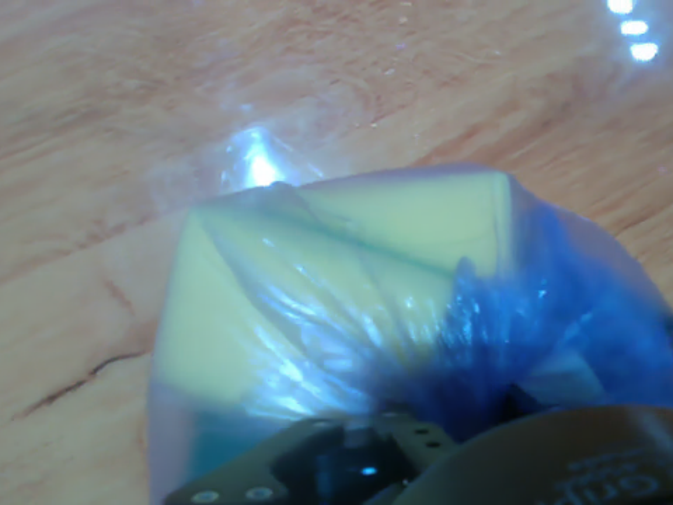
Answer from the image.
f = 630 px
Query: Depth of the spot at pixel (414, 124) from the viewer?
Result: Approx. 30.0 centimetres.
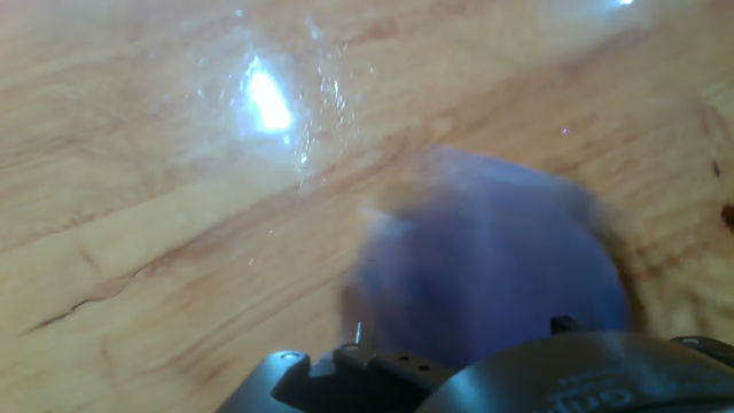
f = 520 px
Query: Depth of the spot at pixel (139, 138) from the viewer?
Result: Approx. 36.2 centimetres.
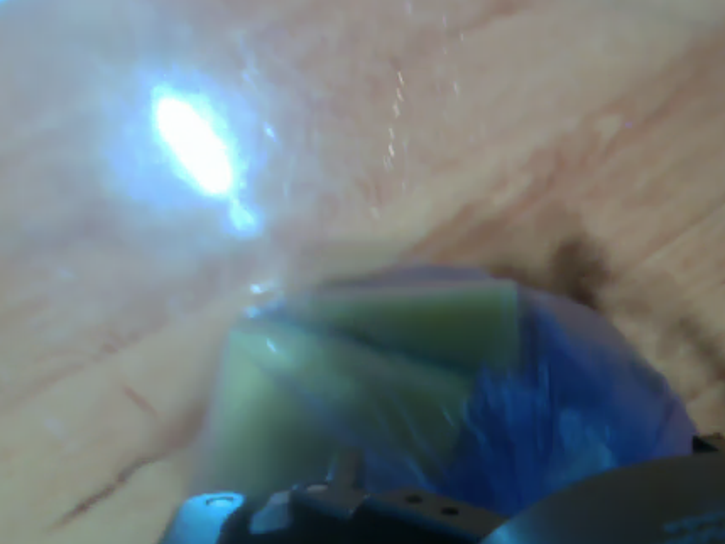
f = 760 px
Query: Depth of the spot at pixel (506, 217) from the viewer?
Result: Approx. 38.5 centimetres.
